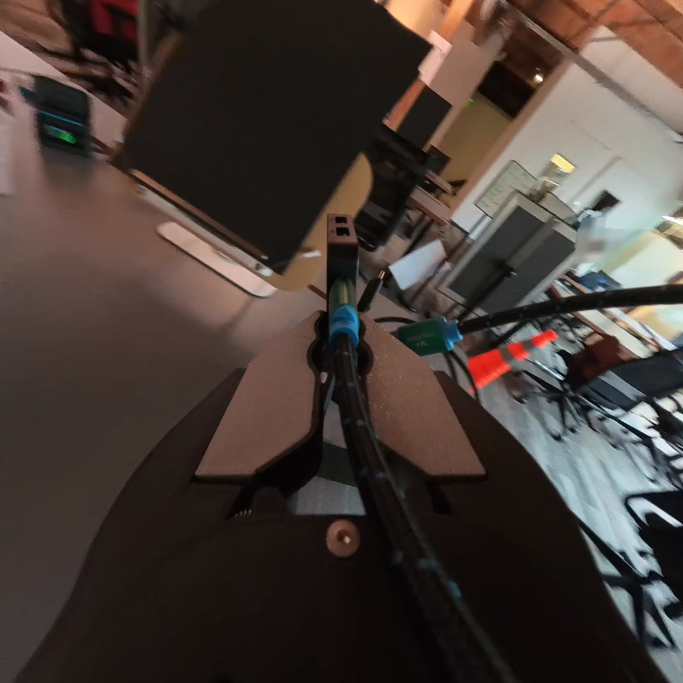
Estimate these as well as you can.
1. When you look at this picture and think about how far things are from the camera, which would you say is nearer, the point at 369,5 or the point at 320,610? Use a full sentence.
In the depth comparison of the point at 369,5 and the point at 320,610, the closer one is the point at 320,610.
2. Which would the camera see as farther away: the point at 460,410 or the point at 290,327? Use a full sentence.
Given the point at 460,410 and the point at 290,327, the farther one from the lens is the point at 290,327.
3. What's the length of the vector from the point at 460,410 to the point at 325,483? Roughly is fine. Reply in plain English.
Straight-line distance, the point at 460,410 to the point at 325,483: 0.32 m.
4. Of the two, the point at 515,380 and the point at 172,107, which is closest to the camera? Use a full sentence.
Of the point at 515,380 and the point at 172,107, nearest the camera position is the point at 172,107.
